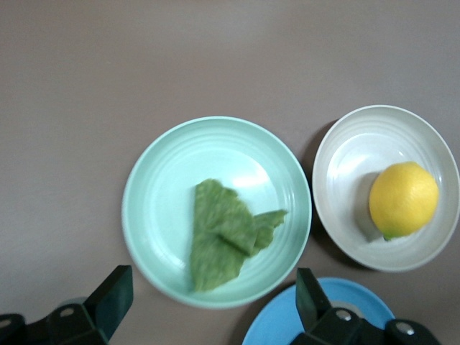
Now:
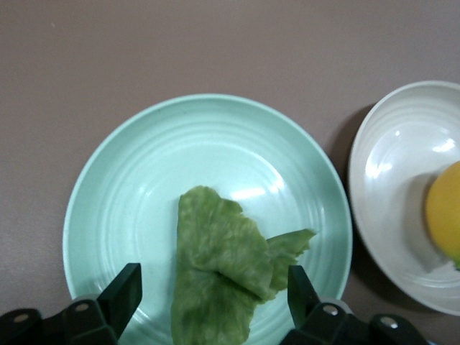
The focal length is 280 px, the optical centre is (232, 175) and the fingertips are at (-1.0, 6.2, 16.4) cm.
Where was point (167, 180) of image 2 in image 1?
[188, 173]
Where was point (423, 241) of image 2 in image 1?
[367, 221]
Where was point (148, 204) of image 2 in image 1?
[175, 189]
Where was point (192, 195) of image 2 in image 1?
[204, 185]
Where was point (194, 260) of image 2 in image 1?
[205, 226]
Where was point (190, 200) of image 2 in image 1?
[202, 188]
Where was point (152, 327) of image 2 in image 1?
[178, 268]
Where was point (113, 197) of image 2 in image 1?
[151, 185]
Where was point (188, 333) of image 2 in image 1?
[200, 273]
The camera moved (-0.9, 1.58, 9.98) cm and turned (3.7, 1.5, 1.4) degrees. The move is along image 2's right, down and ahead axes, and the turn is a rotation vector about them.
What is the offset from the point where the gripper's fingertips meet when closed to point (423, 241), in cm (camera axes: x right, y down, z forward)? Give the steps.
In image 1: (367, 221)
Lens distortion: small
With the camera's turn undone = (367, 221) rotated by (-3.7, -1.5, -1.4) degrees = (361, 236)
Parallax in x = 361 - 423 = -62 px
Pixels from centre = 361 - 232 = 129 px
Depth = (focal length * move right - pixels from centre * move ahead) / parallax = (280 * (-0.9) - 129 * 9.98) / (-62) = (-252 - 1287.42) / (-62) = -1539.42 / (-62) = 24.8 cm
Right of the camera ≈ 17.2 cm
Down from the camera ≈ 6.0 cm
From the fingertips = (right, down, depth) - fingertips = (17.2, 6.0, 24.8) - (-1.0, 6.2, 16.4) = (18.2, -0.2, 8.4) cm
Would closing now pinch that exact spot? no
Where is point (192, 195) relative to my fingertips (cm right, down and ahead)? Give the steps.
In image 1: (204, 185)
Lens distortion: small
With the camera's turn undone = (204, 185) rotated by (-3.7, -1.5, -1.4) degrees = (197, 204)
Parallax in y = 204 - 195 = 9 px, too small to triangulate
Depth ≈ 20.5 cm
Right of the camera = (x - centre x) * depth / focal length = (192 - 232) * 20.5 / 280 = -2.9 cm
Down from the camera = (y - centre y) * depth / focal length = (195 - 175) * 20.5 / 280 = 1.5 cm
From the fingertips = (right, down, depth) - fingertips = (-2.9, 1.5, 20.5) - (-1.0, 6.2, 16.4) = (-1.9, -4.7, 4.1) cm
Would closing now pinch that exact spot? no
